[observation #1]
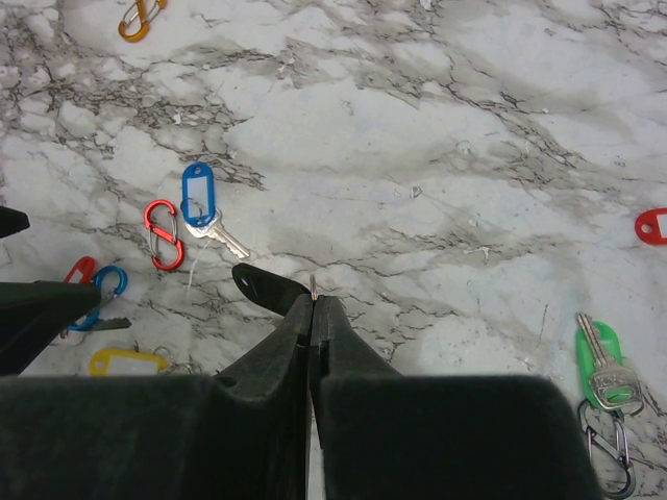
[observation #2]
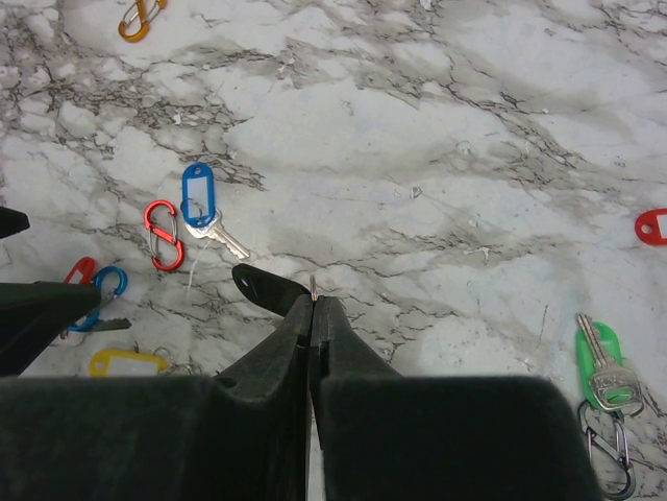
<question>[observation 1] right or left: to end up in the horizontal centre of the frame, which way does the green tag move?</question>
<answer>Left</answer>
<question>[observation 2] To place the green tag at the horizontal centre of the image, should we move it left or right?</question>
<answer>Left</answer>
